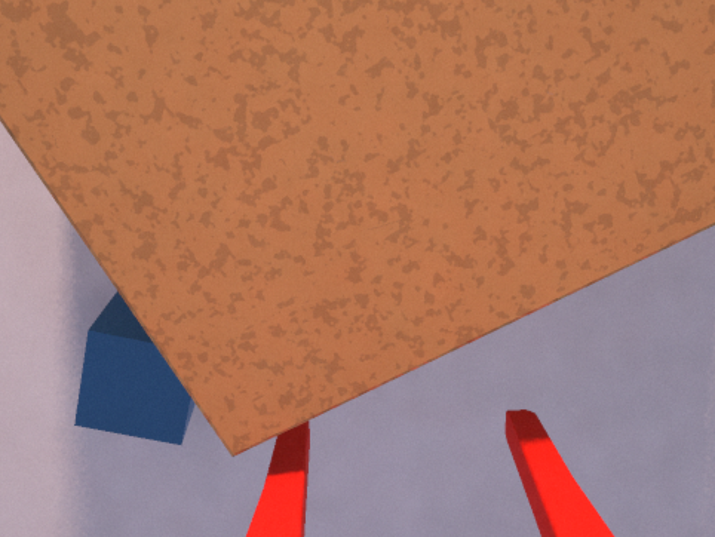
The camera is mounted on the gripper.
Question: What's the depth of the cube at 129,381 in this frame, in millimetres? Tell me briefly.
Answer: The range from the camera to the cube at 129,381 is 160 millimetres.

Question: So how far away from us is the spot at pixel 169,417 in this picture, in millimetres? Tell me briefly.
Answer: Measured from the camera, the spot at pixel 169,417 is 164 millimetres away.

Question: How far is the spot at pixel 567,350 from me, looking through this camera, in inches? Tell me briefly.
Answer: Measured from the camera, the spot at pixel 567,350 is 7.5 inches away.

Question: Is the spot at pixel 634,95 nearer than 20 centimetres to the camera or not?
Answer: yep

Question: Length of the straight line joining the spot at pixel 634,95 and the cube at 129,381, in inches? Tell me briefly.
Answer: The straight-line distance between the spot at pixel 634,95 and the cube at 129,381 is 4.7 inches.

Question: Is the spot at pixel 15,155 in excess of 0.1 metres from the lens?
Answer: yep

